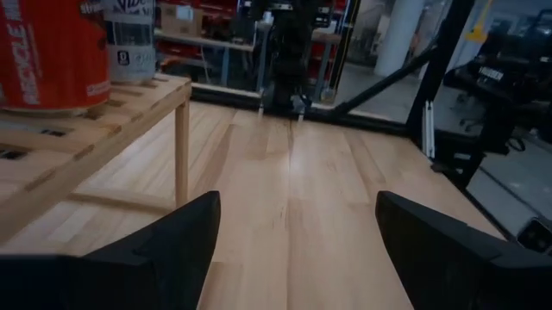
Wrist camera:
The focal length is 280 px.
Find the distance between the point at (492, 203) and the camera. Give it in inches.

Roughly 88.3 inches from the viewpoint.

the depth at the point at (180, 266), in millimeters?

Somewhere near 71 millimeters.

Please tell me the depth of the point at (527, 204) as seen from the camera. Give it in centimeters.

Roughly 232.9 centimeters from the viewpoint.

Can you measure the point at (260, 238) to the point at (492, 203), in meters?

approx 2.610 meters

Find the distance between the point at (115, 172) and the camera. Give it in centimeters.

40.2 centimeters or so.

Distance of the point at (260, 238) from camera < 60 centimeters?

Yes.

